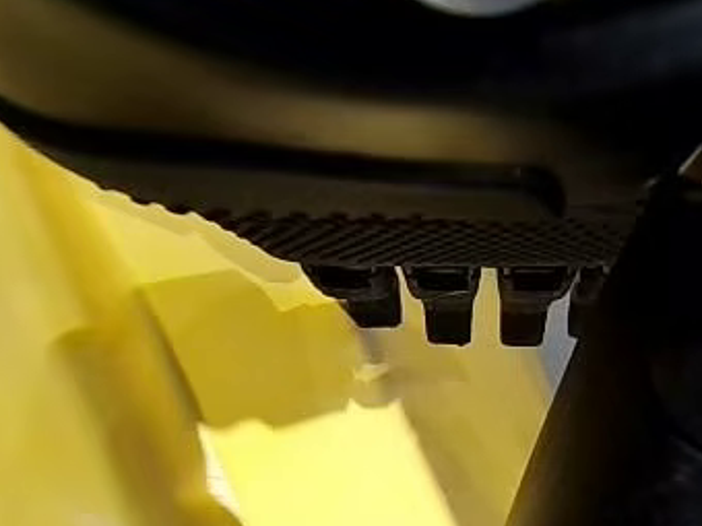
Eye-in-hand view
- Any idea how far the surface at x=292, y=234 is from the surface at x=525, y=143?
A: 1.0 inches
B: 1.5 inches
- B
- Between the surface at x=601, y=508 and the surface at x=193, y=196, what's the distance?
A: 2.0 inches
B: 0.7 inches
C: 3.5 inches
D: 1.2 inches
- A
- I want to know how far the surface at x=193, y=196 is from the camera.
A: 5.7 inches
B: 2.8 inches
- B
